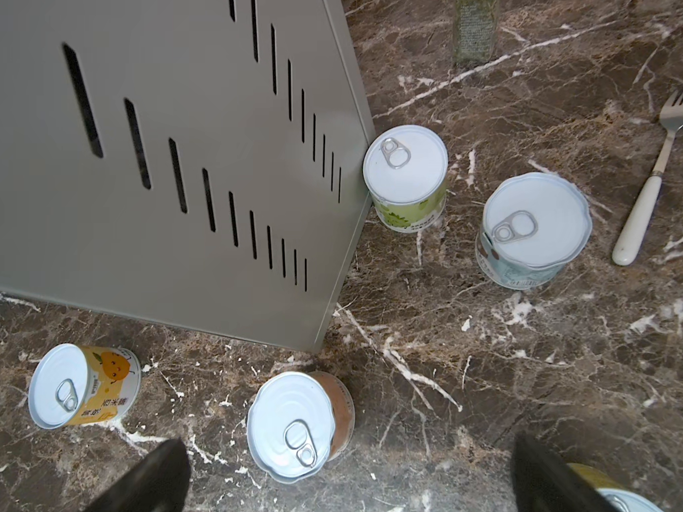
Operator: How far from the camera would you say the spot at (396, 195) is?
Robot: 29.4 cm
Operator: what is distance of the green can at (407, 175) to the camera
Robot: 29.7 cm
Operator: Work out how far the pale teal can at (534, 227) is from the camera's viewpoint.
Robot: 25.3 cm
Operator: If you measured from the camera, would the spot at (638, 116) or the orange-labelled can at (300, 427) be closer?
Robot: The orange-labelled can at (300, 427)
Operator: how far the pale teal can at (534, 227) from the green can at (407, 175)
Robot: 10.9 cm
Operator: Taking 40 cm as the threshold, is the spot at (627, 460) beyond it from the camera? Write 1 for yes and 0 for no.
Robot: 0
